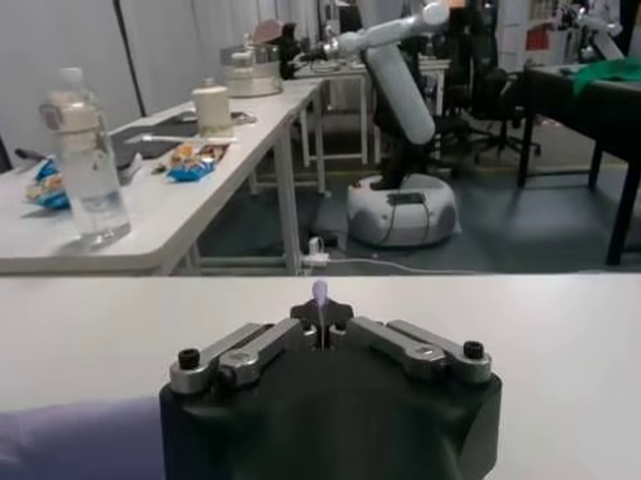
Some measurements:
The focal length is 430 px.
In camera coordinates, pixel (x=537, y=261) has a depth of 2.06 m.
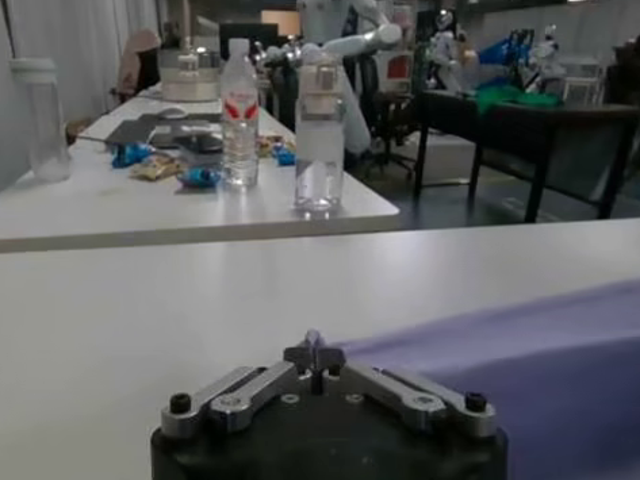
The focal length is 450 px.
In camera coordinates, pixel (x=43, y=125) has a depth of 0.70 m.
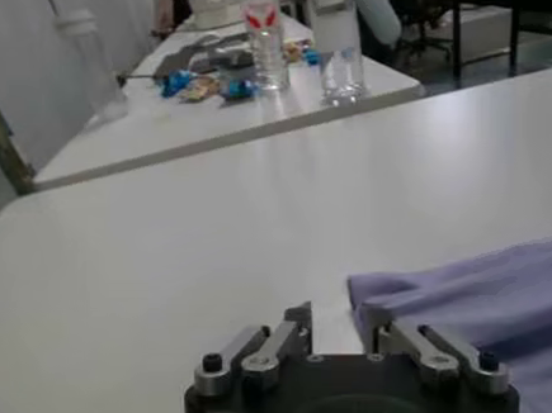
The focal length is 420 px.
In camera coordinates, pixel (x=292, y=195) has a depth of 0.41 m.
